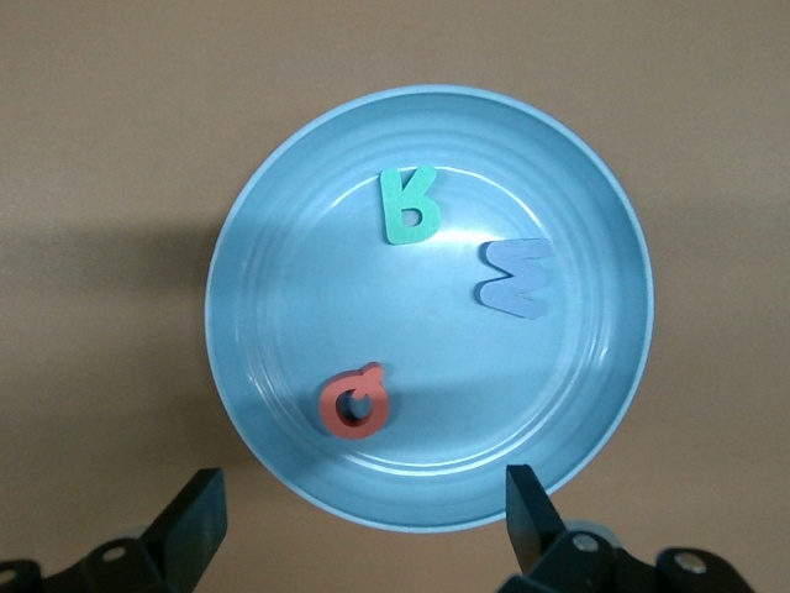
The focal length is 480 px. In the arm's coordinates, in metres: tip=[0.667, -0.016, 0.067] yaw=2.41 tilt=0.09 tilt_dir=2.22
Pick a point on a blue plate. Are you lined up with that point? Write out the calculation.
Blue plate: pixel (314, 297)
Going straight down, the gripper lands at: (362, 407)
Gap right in the image ≈ -0.021 m
Gap up in the image ≈ 0.054 m
Image right, in the arm's axes = (cos(yaw), sin(yaw)) = (cos(2.41), sin(2.41)) = (-0.744, 0.668)
Image up, in the arm's axes = (-sin(yaw), cos(yaw)) = (-0.668, -0.744)
Move = gap right × image right + gap up × image up = -0.021 × (-0.744, 0.668) + 0.054 × (-0.668, -0.744) = (-0.020, -0.054) m
New position = tip + move = (0.667, -0.016) + (-0.020, -0.054) = (0.647, -0.070) m
Distance to move = √((-0.020)² + (-0.054)²) = 0.058 m
Lined up (within 0.02 m)? 0.058 ≥ 0.02, so no
